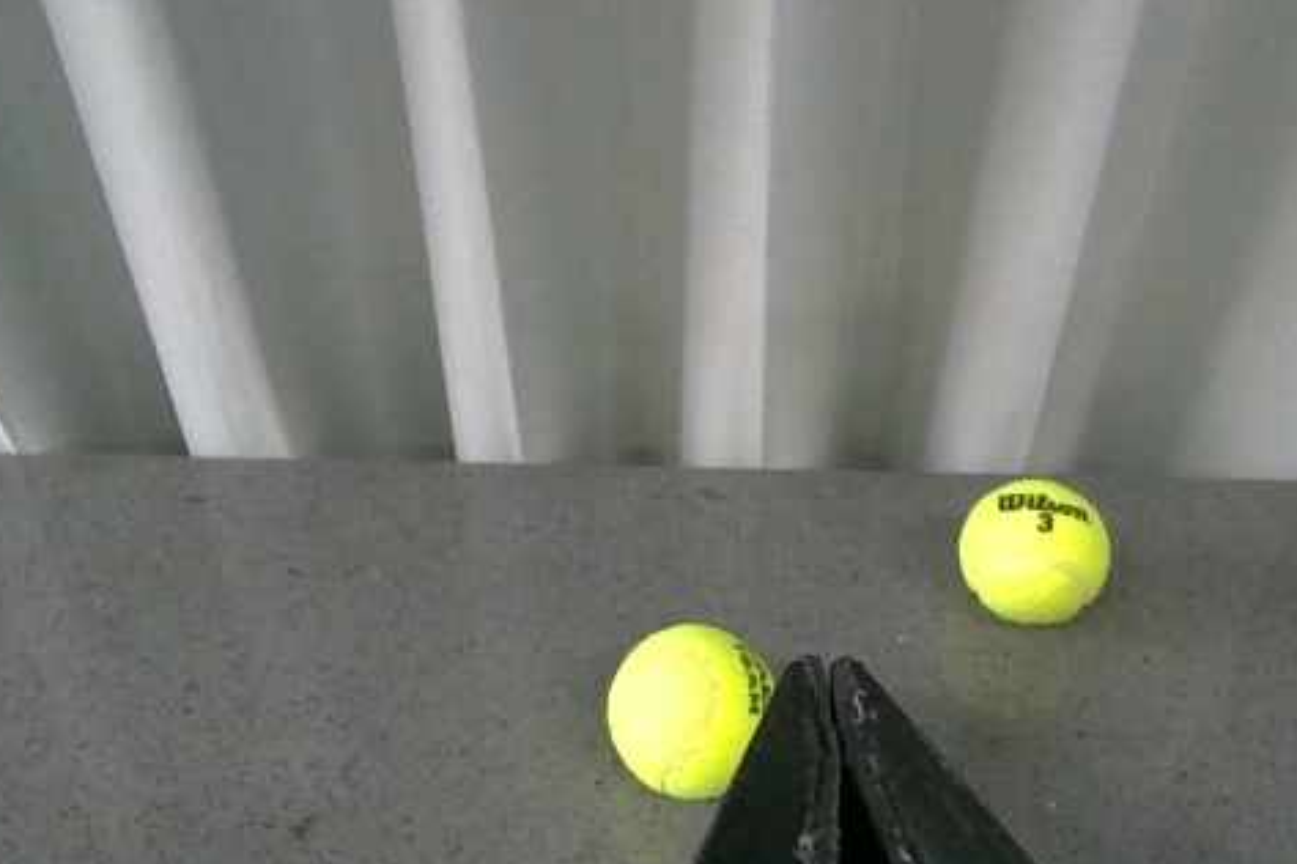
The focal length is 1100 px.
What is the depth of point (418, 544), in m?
0.572
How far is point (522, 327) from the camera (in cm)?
59.0
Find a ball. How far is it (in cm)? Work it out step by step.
Pixel: (689, 695)
Opposite edges: (645, 782), (720, 633)
Span in the image = √((720 − 645)² + (782 − 633)²) = 167 px
True span ≈ 6.4 cm
Distance from the camera = focal length × true span ÷ span in the image = 1100 × 6.4 ÷ 167 = 42.2 cm
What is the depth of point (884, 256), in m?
0.580
